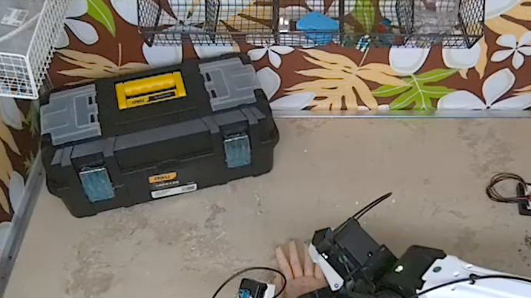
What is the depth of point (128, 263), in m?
1.002
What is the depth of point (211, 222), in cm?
105.7
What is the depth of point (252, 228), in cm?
105.5
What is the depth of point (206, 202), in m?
1.087
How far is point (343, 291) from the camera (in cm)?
77.9
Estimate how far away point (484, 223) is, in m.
1.067
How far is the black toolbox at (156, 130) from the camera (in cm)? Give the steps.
Edge pixels: (144, 67), (169, 194)
Actual size ≈ 24.4 cm
Size in the image = √((169 − 144)² + (194 − 67)²) = 129 px
Focal length ≈ 560 px
Distance from the camera = focal length × actual size / size in the image = 560 × 24.4 / 129 = 105.9 cm
